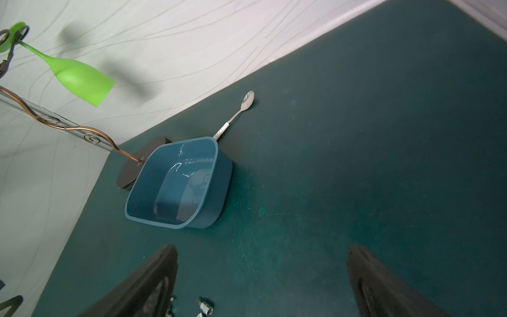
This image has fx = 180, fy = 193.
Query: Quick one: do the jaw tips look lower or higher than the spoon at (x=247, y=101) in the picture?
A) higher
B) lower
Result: B
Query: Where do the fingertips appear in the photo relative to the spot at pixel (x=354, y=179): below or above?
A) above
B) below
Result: B
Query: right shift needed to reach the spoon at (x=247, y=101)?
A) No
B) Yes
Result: A
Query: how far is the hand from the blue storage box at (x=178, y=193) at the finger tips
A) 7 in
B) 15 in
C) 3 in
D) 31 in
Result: B
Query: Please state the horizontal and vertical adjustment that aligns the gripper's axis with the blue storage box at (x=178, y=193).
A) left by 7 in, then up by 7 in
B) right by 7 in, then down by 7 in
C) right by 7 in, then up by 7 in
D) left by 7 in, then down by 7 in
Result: D
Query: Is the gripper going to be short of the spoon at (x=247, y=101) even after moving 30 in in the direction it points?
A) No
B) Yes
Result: A
